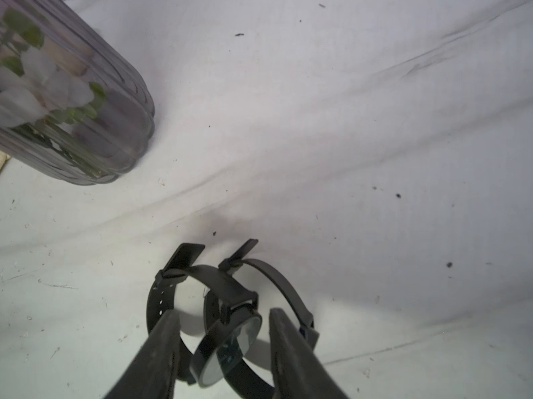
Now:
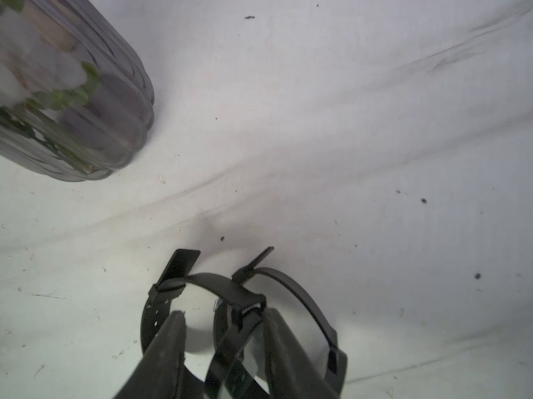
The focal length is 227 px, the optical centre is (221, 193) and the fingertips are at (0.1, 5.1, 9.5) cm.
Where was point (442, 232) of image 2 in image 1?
[416, 224]
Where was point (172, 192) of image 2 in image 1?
[171, 193]
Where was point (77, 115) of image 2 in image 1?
[87, 128]
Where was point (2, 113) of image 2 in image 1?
[26, 128]
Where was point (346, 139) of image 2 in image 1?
[326, 141]
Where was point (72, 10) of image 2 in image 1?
[83, 41]
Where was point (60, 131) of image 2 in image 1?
[73, 141]
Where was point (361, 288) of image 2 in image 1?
[340, 277]
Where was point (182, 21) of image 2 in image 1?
[180, 41]
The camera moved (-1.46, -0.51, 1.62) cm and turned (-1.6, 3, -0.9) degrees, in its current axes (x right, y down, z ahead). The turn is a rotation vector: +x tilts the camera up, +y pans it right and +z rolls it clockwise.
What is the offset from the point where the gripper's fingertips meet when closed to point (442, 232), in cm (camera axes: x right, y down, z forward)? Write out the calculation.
Same point in image 1: (416, 224)
Lens distortion: small
Corrected for the turn = (416, 224) rotated by (1.6, -3, 0.9) degrees = (395, 219)
Parallax in x = 395 - 442 = -47 px
Pixels from centre = 395 - 221 = 174 px
Depth = (focal length * move right - pixels from centre * move ahead) / parallax = (227 * (-1.46) - 174 * 1.62) / (-47) = (-331.42 - 281.88) / (-47) = -613.3 / (-47) = 13.0 cm
Right of the camera = (x - centre x) * depth / focal length = (442 - 221) * 13.0 / 227 = 12.7 cm
Down from the camera = (y - centre y) * depth / focal length = (232 - 193) * 13.0 / 227 = 2.2 cm
From the fingertips = (right, down, depth) - fingertips = (12.7, 2.2, 13.0) - (0.1, 5.1, 9.5) = (12.6, -2.9, 3.5) cm
Is that point where the fingertips would close? no
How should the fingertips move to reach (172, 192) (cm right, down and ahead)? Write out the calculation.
Same point in image 1: (171, 193)
Lens distortion: small
Corrected for the turn = (171, 193) rotated by (1.6, -3, 0.9) degrees = (158, 186)
Parallax in x = 158 - 172 = -14 px
Pixels from centre = 158 - 221 = -63 px
Depth = (focal length * move right - pixels from centre * move ahead) / parallax = (227 * (-1.46) - (-63) * 1.62) / (-14) = (-331.42 - (-102.06)) / (-14) = -229.36 / (-14) = 16.4 cm
Right of the camera = (x - centre x) * depth / focal length = (172 - 221) * 16.4 / 227 = -3.5 cm
Down from the camera = (y - centre y) * depth / focal length = (192 - 193) * 16.4 / 227 = -0.1 cm
From the fingertips = (right, down, depth) - fingertips = (-3.5, -0.1, 16.4) - (0.1, 5.1, 9.5) = (-3.6, -5.2, 6.9) cm
Is that point where the fingertips would close? no
